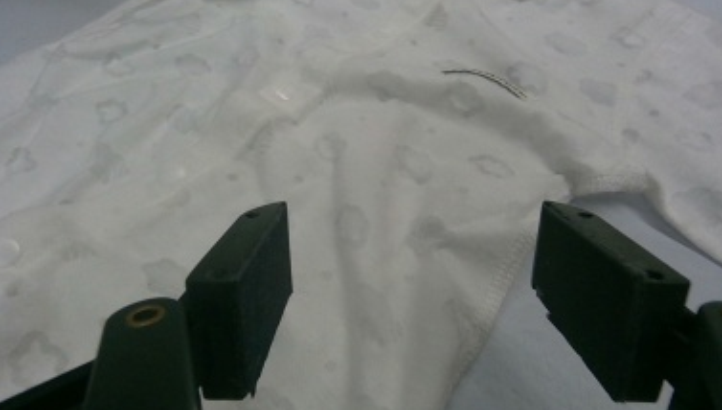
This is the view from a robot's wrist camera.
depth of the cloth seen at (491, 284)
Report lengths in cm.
13.4 centimeters
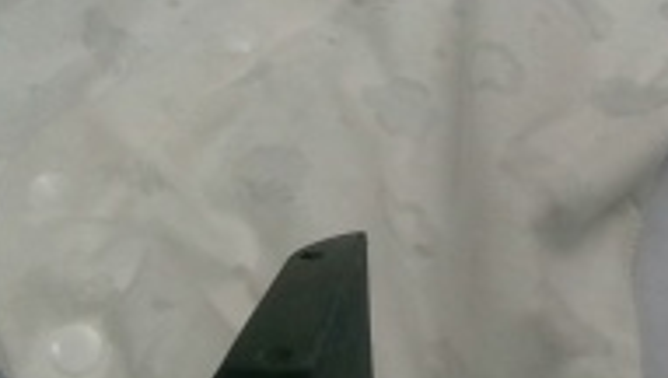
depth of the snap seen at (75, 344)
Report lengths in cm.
15.0 centimeters
